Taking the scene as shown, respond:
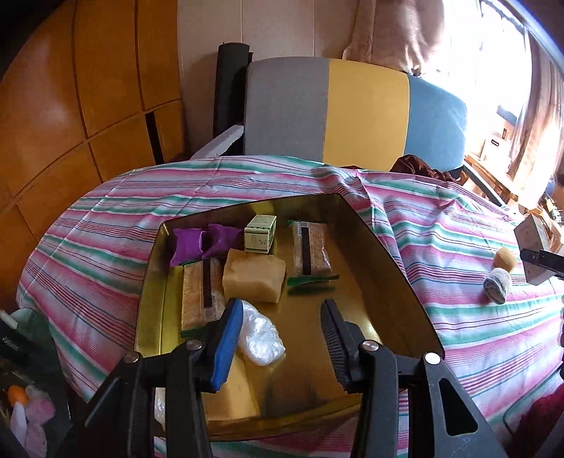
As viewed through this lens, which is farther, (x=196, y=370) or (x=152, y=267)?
(x=152, y=267)

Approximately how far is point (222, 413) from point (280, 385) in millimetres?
79

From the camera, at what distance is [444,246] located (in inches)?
12.33

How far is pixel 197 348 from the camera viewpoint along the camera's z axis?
7.5 cm

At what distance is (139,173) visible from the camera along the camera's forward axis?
20.64 inches

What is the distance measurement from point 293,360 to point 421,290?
194 mm

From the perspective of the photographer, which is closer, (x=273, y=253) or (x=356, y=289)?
(x=356, y=289)

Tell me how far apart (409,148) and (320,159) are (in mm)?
432

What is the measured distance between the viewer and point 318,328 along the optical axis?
0.734 feet

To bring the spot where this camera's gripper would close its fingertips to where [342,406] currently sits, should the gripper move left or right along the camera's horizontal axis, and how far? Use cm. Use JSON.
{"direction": "right", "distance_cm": 5.9}

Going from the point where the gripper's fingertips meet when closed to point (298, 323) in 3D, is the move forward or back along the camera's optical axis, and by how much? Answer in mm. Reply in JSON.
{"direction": "forward", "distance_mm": 98}

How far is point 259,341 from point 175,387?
0.432 ft

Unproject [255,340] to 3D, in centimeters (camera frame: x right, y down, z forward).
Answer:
(-2.2, 8.2, 17.7)

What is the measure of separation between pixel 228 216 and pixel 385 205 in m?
0.316

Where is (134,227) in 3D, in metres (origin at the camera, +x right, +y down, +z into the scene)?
(-0.284, -0.039, 0.350)

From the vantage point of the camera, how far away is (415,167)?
0.608 metres

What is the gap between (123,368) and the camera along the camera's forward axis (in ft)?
0.181

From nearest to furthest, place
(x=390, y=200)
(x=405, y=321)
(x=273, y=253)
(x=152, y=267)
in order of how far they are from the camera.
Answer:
(x=405, y=321) < (x=152, y=267) < (x=273, y=253) < (x=390, y=200)

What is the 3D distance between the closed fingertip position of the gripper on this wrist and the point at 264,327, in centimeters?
7.0

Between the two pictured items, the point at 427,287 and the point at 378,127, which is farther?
the point at 378,127

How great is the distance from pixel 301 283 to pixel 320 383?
0.117 meters

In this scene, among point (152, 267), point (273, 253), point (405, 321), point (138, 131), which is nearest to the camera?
point (405, 321)

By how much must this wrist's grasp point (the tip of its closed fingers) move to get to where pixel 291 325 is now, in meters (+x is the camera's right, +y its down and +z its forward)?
(0.012, 0.051, 0.097)

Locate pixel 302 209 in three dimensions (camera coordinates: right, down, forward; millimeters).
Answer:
(34, -58, 328)

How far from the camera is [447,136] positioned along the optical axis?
70.4cm

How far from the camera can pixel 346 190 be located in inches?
15.36

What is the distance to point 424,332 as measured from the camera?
0.556ft
